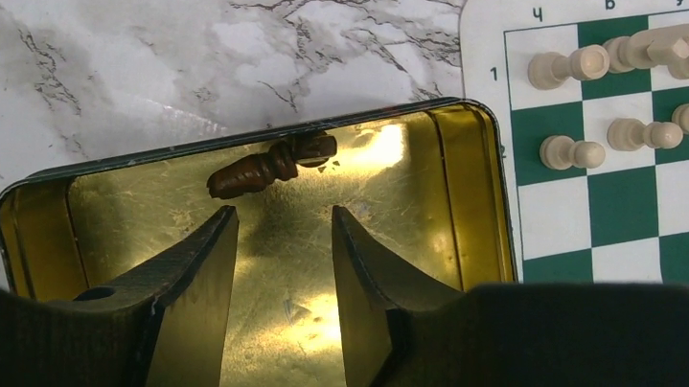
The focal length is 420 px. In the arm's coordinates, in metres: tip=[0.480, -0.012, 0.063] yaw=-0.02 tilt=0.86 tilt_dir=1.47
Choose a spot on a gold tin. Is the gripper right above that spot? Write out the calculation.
Gold tin: at (89, 216)
Where the gripper would land: (279, 202)
Offset right in the image ≈ -0.083 m
Offset up in the image ≈ -0.005 m
Image right, in the arm's axes = (cos(yaw), sin(yaw)) = (cos(-0.02), sin(-0.02)) = (1.000, -0.020)
Image up, in the arm's axes = (-sin(yaw), cos(yaw)) = (0.020, 1.000)
Move = offset right × image right + offset up × image up = -0.083 × (1.000, -0.020) + (-0.005) × (0.020, 1.000) = (-0.083, -0.003) m
New position = tip + move = (0.480, -0.012) + (-0.083, -0.003) = (0.397, -0.015) m
Distance to move = √((-0.083)² + (-0.003)²) = 0.083 m
Lined up (within 0.02 m)? 0.083 ≥ 0.02, so no
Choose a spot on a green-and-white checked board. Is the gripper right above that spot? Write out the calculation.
Green-and-white checked board: at (608, 220)
Where the gripper would land: (279, 202)
Offset right in the image ≈ 0.165 m
Offset up in the image ≈ -0.012 m
Image right, in the arm's axes = (cos(yaw), sin(yaw)) = (cos(-0.02), sin(-0.02)) = (1.000, -0.020)
Image up, in the arm's axes = (-sin(yaw), cos(yaw)) = (0.020, 1.000)
Move = offset right × image right + offset up × image up = 0.165 × (1.000, -0.020) + (-0.012) × (0.020, 1.000) = (0.165, -0.015) m
New position = tip + move = (0.480, -0.012) + (0.165, -0.015) = (0.645, -0.027) m
Distance to move = √(0.165² + (-0.015)²) = 0.166 m
Lined up (within 0.02 m)? 0.166 ≥ 0.02, so no
